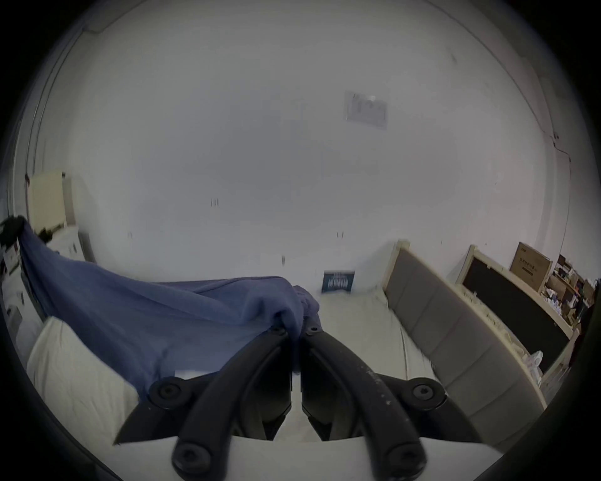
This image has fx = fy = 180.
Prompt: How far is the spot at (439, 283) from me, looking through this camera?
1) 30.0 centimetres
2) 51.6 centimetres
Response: 2) 51.6 centimetres

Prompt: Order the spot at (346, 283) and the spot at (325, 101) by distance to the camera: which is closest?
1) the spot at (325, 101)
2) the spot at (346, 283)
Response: 1) the spot at (325, 101)

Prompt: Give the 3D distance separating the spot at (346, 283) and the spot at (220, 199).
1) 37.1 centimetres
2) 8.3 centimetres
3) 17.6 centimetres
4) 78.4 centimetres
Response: 4) 78.4 centimetres

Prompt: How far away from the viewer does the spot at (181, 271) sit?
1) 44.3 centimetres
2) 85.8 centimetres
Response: 2) 85.8 centimetres

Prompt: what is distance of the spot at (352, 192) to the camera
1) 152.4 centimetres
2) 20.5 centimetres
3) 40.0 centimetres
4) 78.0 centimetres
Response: 4) 78.0 centimetres

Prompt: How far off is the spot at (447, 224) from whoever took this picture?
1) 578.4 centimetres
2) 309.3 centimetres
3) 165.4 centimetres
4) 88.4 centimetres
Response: 4) 88.4 centimetres

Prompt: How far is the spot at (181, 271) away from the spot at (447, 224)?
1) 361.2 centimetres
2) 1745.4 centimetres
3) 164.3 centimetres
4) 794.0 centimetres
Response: 3) 164.3 centimetres

